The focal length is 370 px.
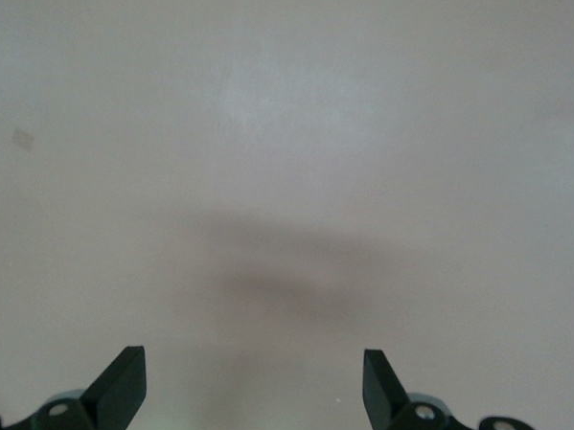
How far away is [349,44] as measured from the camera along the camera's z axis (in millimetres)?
509

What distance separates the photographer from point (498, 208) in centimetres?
54.1

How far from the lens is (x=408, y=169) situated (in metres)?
0.535

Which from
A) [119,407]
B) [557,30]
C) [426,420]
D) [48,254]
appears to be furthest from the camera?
[48,254]

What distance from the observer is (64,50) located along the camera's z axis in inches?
20.26

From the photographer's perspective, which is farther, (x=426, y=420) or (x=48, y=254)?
(x=48, y=254)

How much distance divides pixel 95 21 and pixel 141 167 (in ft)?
0.677

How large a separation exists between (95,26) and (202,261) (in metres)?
0.363

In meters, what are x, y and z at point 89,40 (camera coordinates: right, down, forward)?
(-0.275, -0.243, 0.512)

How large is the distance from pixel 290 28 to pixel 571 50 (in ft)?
1.248

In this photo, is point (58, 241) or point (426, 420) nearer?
point (426, 420)

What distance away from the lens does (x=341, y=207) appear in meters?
0.544

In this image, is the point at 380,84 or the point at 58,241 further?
the point at 58,241

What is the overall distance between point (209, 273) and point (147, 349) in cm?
16.5

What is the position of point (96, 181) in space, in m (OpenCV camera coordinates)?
(-0.282, -0.050, 0.543)

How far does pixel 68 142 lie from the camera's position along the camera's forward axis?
53.5 cm

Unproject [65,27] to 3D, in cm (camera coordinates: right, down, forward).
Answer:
(-30.7, -26.0, 51.0)

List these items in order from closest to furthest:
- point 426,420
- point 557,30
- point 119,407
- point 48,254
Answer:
1. point 426,420
2. point 119,407
3. point 557,30
4. point 48,254

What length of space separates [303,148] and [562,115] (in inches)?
14.35

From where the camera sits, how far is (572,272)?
0.555 meters

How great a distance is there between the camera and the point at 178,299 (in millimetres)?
570

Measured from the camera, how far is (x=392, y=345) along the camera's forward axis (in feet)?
1.891

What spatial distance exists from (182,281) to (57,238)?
0.202 meters
